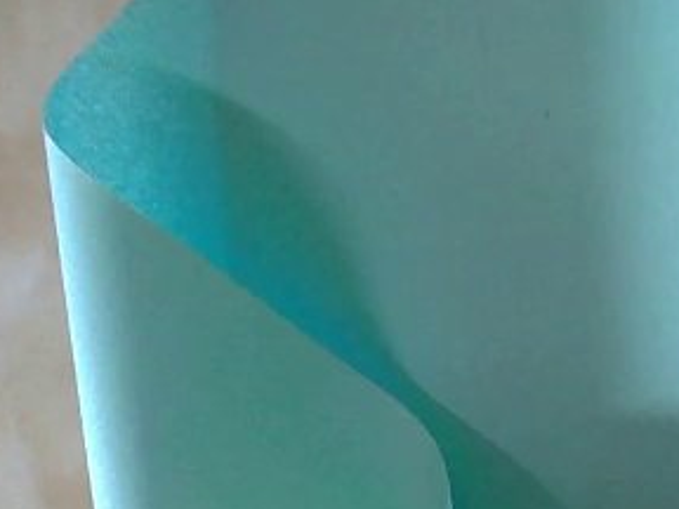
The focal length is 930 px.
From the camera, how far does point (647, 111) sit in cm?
8.8

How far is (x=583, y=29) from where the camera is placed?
0.09 metres

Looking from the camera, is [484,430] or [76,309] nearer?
[484,430]

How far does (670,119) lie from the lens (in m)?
0.09

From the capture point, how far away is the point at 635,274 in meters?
0.09

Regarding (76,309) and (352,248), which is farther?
(76,309)

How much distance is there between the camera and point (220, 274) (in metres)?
0.11

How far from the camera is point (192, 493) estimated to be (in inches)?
4.35

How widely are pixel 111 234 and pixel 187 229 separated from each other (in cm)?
1.2

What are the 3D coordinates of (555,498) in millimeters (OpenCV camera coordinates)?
(21, 24, 89)

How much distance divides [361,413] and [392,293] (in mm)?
14

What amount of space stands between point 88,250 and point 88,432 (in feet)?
0.08

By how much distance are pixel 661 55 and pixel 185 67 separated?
59 millimetres

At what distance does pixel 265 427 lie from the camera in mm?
106

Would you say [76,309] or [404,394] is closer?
[404,394]

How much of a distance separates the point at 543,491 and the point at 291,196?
0.04 m

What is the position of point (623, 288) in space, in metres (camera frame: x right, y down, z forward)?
(0.027, 0.003, 0.087)

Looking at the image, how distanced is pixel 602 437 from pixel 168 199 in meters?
0.06

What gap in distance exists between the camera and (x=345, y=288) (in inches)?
4.08

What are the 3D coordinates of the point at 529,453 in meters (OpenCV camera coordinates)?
(0.019, 0.020, 0.091)

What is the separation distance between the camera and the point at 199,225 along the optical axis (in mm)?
115
